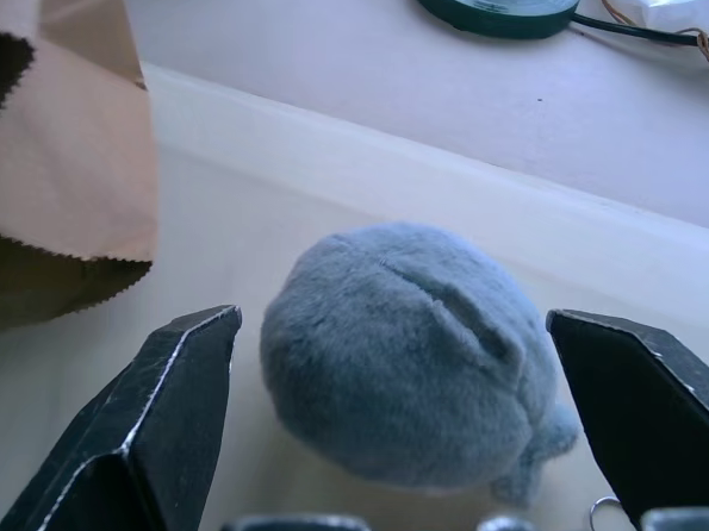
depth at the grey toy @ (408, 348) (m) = 0.087
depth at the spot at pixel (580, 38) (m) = 0.281
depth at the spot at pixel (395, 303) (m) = 0.090
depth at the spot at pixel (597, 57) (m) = 0.274
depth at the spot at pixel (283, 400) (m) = 0.093
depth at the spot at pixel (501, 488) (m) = 0.110
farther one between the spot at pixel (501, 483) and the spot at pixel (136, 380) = spot at pixel (501, 483)
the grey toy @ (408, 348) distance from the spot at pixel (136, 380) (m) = 0.046
